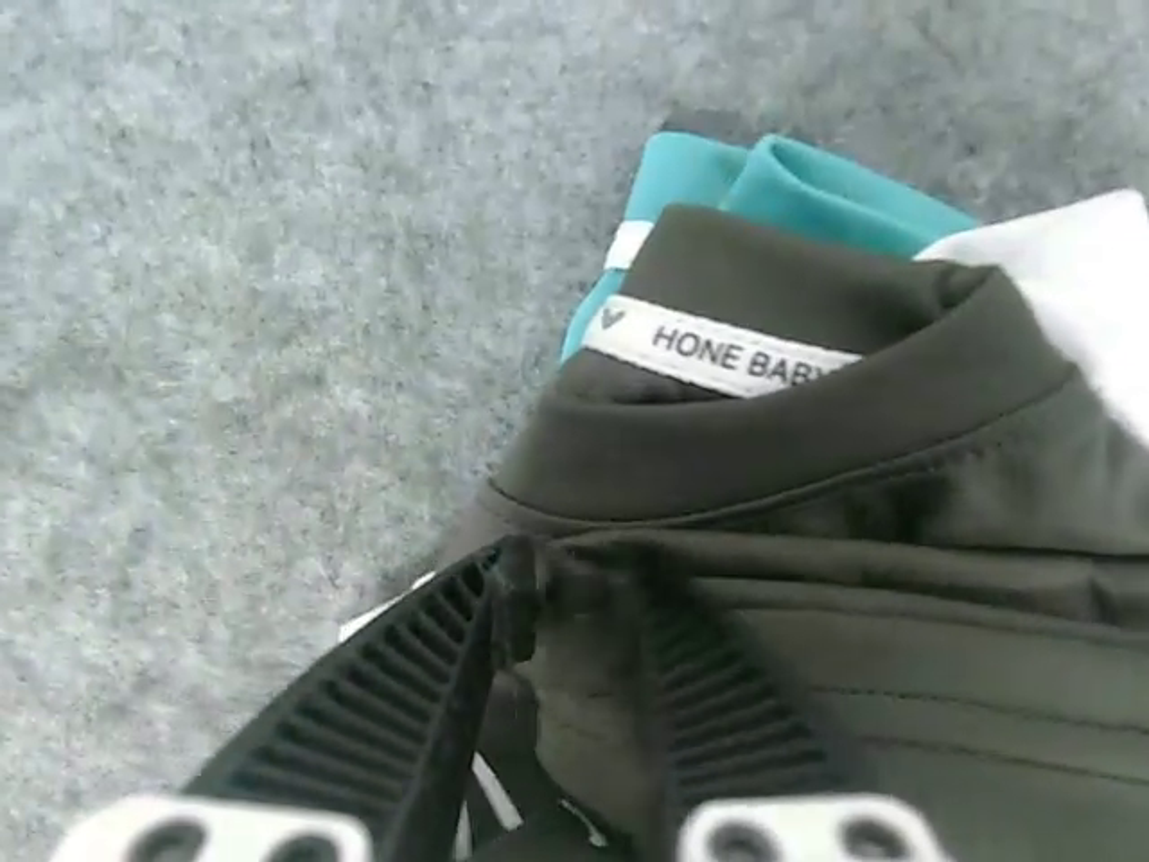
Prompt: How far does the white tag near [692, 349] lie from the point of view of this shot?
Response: 116 millimeters

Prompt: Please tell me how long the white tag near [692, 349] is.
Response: 32 millimeters

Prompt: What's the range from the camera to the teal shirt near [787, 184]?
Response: 135 millimeters

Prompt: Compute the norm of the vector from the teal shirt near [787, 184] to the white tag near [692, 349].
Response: 39 millimeters

